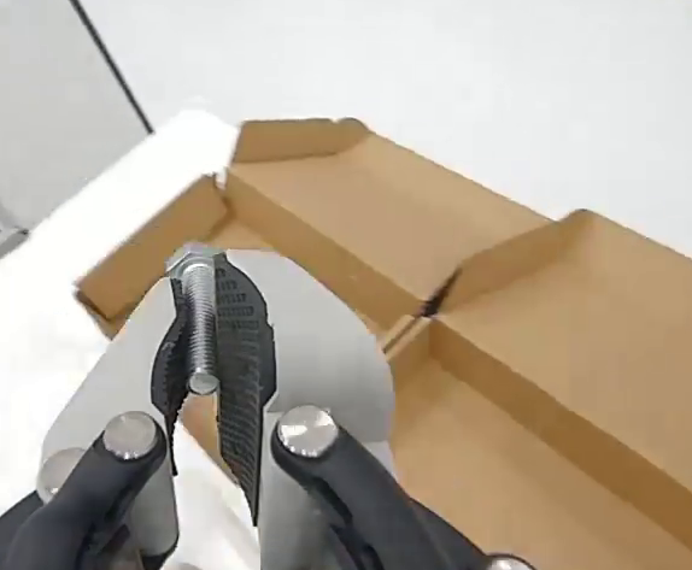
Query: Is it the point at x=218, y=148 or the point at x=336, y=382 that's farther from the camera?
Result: the point at x=218, y=148
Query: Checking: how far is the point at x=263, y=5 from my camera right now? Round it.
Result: 230 cm
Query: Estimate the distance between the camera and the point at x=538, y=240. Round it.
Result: 60 cm
